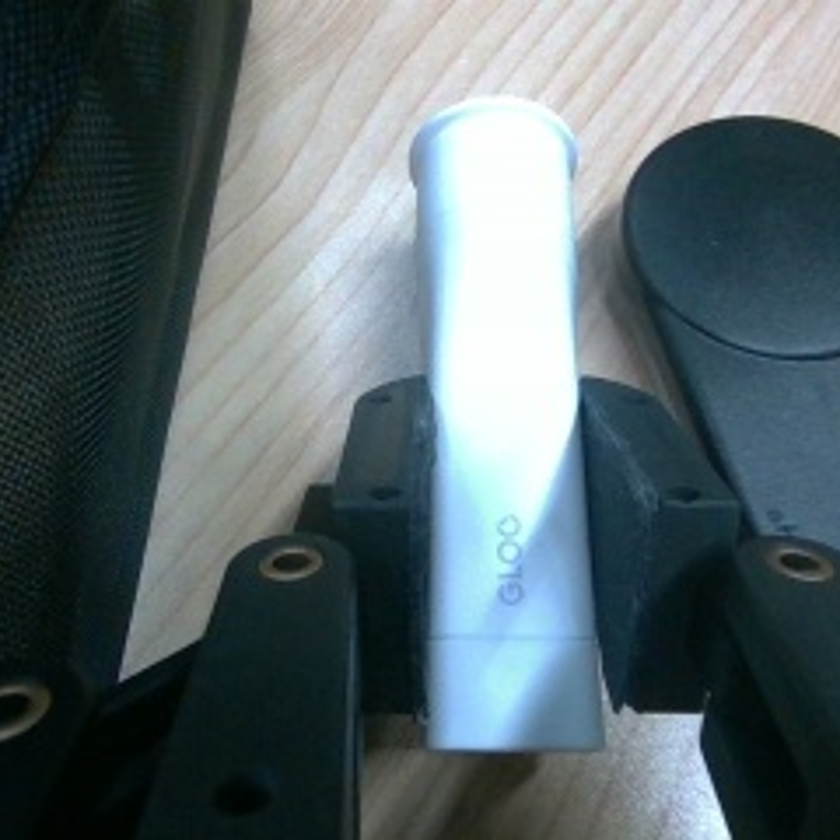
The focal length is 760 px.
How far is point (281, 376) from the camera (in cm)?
12.9
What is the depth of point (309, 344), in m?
0.132
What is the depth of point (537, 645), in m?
0.084
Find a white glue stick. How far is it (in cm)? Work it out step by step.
Pixel: (509, 635)
Edges: (496, 99), (516, 749)
Apparent size = sqrt((516 - 496)^2 + (749 - 99)^2) = 650 px
Physical size ≈ 7.9 cm
Depth = focal length * physical size / apparent size = 760 * 7.9 / 650 = 9.2 cm
